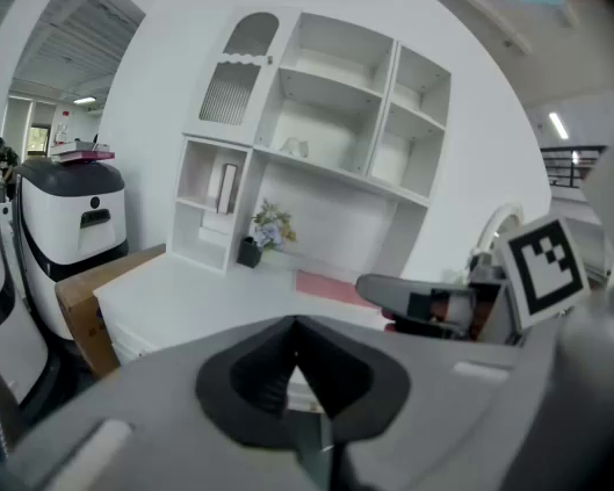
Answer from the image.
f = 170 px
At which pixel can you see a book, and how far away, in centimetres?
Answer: (226, 187), 53 cm
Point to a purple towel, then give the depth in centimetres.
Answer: No purple towel in view, so I can't say.
